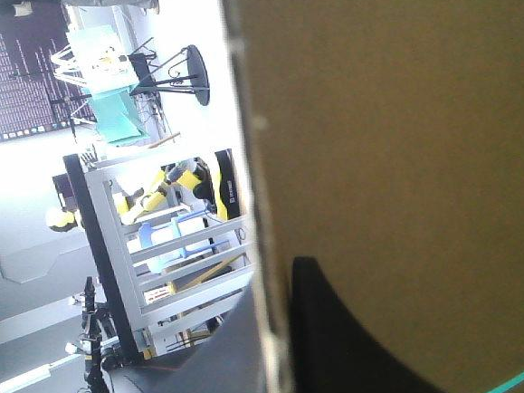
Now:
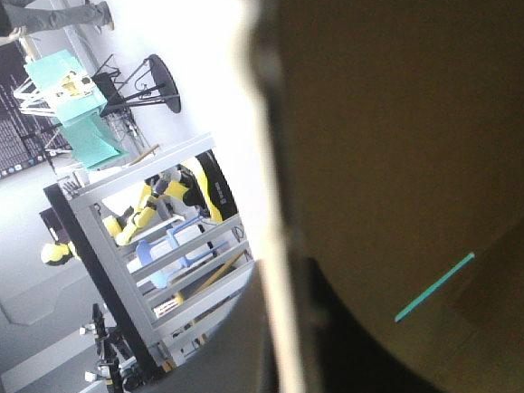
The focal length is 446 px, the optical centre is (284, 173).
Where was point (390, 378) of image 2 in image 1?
on the gripper
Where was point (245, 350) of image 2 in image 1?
on the gripper
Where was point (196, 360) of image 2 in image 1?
on the gripper
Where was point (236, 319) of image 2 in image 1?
on the gripper
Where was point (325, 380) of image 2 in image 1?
on the gripper
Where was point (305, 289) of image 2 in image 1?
on the gripper
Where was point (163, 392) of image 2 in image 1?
on the gripper
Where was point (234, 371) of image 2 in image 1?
on the gripper
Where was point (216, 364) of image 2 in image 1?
on the gripper
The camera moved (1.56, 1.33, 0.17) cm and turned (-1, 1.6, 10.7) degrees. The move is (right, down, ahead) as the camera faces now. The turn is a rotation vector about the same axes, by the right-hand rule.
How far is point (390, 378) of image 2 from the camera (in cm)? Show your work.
Same point in image 1: it moves with the camera, so can't triangulate
Depth by eye ≈ 6.6 cm
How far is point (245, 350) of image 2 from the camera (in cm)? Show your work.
Same point in image 1: it moves with the camera, so can't triangulate
Depth by eye ≈ 7.5 cm
